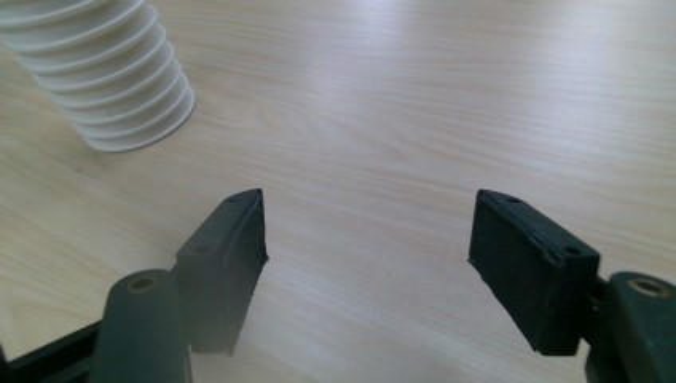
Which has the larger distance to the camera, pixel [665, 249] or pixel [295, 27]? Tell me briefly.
Pixel [295, 27].
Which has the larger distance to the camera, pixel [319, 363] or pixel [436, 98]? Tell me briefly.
Pixel [436, 98].
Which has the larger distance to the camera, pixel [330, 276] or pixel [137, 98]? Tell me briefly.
Pixel [137, 98].
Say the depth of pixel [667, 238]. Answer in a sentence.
It's roughly 159 mm from the lens.
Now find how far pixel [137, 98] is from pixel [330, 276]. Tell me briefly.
Roughly 175 mm in a straight line.
